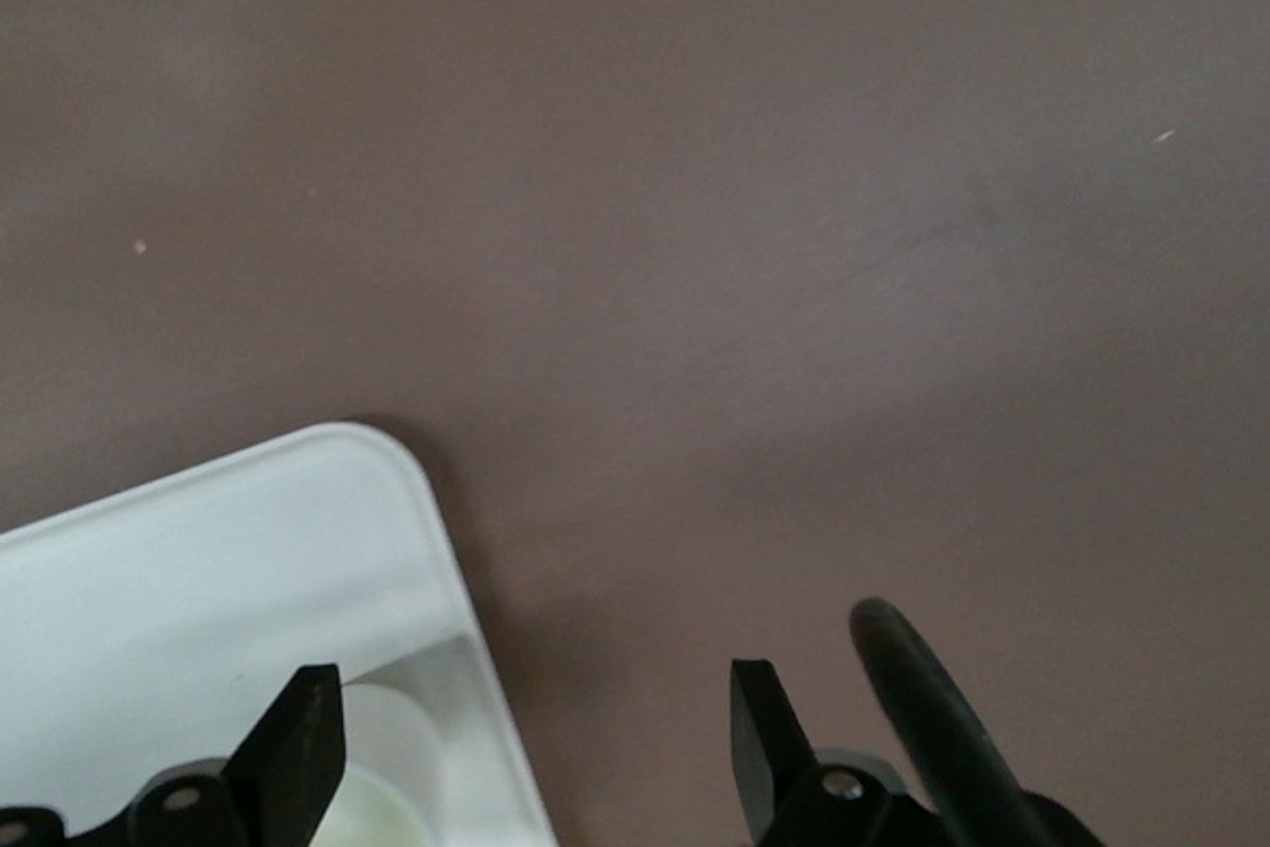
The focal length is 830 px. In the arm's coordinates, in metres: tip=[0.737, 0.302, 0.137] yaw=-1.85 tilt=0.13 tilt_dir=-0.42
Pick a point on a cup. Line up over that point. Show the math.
Cup: at (361, 811)
Where the gripper would land: (549, 554)
Gap right in the picture: about -0.050 m
Gap up in the picture: about -0.056 m
Picture right, in the arm's axes = (cos(yaw), sin(yaw)) = (cos(-1.85), sin(-1.85)) = (-0.276, -0.961)
Picture up, in the arm's axes = (-sin(yaw), cos(yaw)) = (0.961, -0.276)
Move = gap right * picture right + gap up * picture up = -0.050 * (-0.276, -0.961) + (-0.056) * (0.961, -0.276) = (-0.040, 0.064) m
Goal = tip + move = (0.737, 0.302) + (-0.040, 0.064) = (0.697, 0.366) m
Distance to move = sqrt((-0.040)^2 + 0.064^2) = 0.075 m
Lined up before moving (within 0.02 m)? 0.075 >= 0.02, so no
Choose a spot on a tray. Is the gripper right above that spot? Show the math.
Tray: at (155, 575)
Where the gripper would land: (549, 554)
Gap right in the picture: about -0.138 m
Gap up in the picture: about -0.003 m
Picture right, in the arm's axes = (cos(yaw), sin(yaw)) = (cos(-1.85), sin(-1.85)) = (-0.276, -0.961)
Picture up, in the arm's axes = (-sin(yaw), cos(yaw)) = (0.961, -0.276)
Move = gap right * picture right + gap up * picture up = -0.138 * (-0.276, -0.961) + (-0.003) * (0.961, -0.276) = (0.035, 0.133) m
Goal = tip + move = (0.737, 0.302) + (0.035, 0.133) = (0.772, 0.435) m
Distance to move = sqrt(0.035^2 + 0.133^2) = 0.138 m
Lined up (within 0.02 m)? 0.138 >= 0.02, so no
